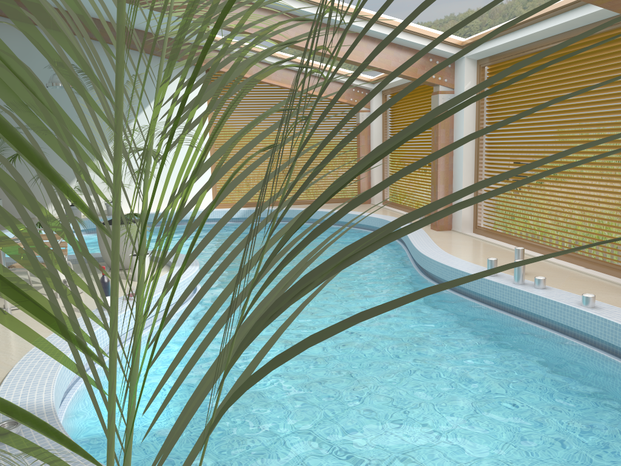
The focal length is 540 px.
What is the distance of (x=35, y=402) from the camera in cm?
338

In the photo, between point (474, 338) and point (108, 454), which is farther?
point (474, 338)

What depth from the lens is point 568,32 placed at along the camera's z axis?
273 inches

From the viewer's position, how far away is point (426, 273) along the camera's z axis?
309 inches

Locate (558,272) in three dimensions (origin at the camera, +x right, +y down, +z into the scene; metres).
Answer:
(3.08, 0.49, 6.69)

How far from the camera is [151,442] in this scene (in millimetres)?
3510

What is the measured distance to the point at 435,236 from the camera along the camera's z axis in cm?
947

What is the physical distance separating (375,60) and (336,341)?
5.79m

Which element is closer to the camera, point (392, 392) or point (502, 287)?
point (392, 392)

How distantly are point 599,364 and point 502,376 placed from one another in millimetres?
899

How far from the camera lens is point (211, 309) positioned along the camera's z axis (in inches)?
28.0

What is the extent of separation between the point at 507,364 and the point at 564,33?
4736 millimetres

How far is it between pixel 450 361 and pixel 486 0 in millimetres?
15873

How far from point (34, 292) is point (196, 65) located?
173 mm

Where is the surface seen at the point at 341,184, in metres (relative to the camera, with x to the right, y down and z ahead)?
(0.02, -0.03, 0.28)

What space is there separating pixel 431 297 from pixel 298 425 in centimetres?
341

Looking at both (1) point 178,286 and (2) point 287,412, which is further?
(1) point 178,286

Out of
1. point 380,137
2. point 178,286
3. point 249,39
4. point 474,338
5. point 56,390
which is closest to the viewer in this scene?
point 249,39

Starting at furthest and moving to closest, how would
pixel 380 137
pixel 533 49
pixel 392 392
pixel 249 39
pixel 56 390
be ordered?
pixel 380 137
pixel 533 49
pixel 392 392
pixel 56 390
pixel 249 39

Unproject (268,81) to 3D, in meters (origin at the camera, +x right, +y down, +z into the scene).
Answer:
(-1.07, -3.90, 13.84)

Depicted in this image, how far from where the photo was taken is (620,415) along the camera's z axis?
369 cm

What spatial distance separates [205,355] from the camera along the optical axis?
4.96m

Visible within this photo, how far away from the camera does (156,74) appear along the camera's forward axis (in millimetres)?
13597
